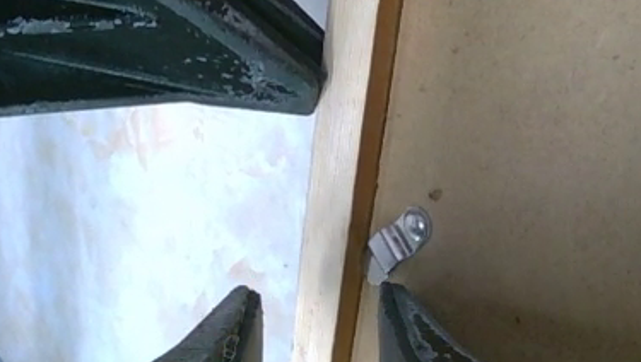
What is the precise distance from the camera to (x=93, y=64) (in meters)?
0.155

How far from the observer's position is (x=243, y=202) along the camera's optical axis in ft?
0.729

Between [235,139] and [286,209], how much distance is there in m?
0.031

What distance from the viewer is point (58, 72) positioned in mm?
156

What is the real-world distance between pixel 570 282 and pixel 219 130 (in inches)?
5.27

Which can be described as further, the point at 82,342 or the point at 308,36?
the point at 82,342

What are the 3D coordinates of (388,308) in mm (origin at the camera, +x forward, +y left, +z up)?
(132, -12, -23)

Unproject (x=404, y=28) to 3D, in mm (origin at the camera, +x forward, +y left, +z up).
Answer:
(140, -16, 29)

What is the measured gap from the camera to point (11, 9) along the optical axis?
0.138m

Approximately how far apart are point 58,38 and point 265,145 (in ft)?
0.235

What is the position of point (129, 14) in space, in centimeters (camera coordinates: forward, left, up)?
(13.7, 3.5, 3.0)

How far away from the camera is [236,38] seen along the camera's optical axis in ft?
0.450

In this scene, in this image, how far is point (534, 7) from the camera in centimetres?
11.8

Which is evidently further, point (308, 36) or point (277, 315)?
point (277, 315)

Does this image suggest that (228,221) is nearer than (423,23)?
No

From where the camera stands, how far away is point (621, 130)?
0.355 ft

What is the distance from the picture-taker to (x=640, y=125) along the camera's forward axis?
4.17 inches

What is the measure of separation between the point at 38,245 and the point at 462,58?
31.3 centimetres

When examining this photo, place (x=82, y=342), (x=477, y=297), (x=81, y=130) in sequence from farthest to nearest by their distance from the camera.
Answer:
(x=82, y=342) → (x=81, y=130) → (x=477, y=297)

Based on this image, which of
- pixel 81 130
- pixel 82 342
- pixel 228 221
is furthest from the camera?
pixel 82 342

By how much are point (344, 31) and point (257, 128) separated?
0.230ft

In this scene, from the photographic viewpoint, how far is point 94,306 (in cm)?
33.4

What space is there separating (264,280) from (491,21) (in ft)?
0.391
